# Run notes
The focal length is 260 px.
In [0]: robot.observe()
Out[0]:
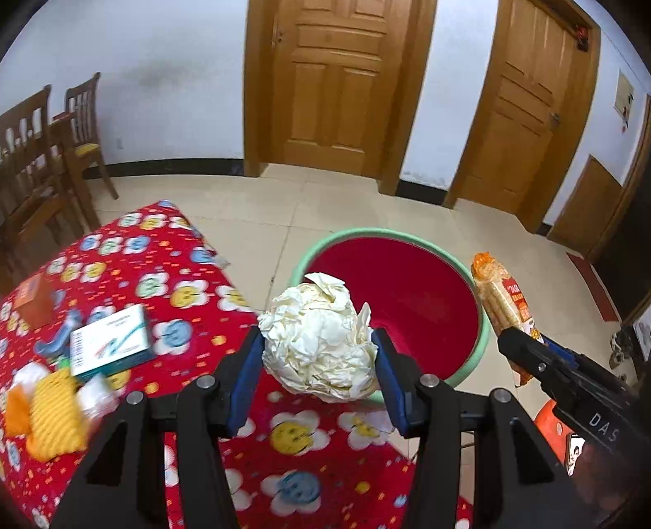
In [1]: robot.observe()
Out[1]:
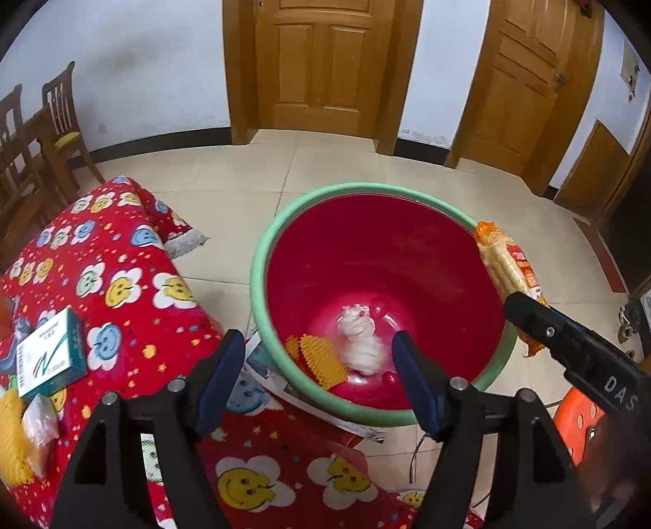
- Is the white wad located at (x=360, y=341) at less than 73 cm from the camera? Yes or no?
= yes
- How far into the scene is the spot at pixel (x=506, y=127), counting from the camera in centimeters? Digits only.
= 125.7
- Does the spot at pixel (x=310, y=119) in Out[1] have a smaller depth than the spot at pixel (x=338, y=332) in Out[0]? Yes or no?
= no
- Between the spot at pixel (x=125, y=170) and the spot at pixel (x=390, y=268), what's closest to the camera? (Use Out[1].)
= spot at pixel (x=390, y=268)
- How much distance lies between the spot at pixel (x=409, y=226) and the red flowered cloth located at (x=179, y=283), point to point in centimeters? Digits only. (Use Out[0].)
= 129.1
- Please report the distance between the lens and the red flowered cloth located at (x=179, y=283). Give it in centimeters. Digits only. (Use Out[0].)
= 23.0
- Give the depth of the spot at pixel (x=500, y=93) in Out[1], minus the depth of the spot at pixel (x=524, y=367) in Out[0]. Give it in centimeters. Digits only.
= 97.0
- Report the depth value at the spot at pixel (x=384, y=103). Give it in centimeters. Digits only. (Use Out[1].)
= 125.0
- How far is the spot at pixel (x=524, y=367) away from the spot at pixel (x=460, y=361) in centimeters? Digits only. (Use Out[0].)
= 16.9
